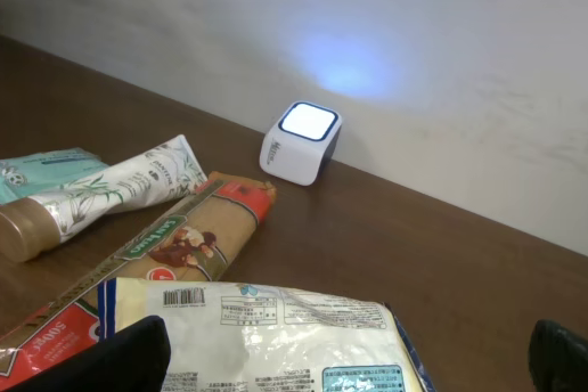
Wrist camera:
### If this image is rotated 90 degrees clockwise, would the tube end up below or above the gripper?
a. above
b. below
a.

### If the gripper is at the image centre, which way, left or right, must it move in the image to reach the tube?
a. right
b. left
b.

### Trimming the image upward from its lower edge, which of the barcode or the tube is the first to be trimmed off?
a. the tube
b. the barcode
b.

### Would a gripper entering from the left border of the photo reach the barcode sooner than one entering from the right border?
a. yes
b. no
a.

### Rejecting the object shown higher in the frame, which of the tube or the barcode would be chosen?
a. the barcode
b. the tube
a.

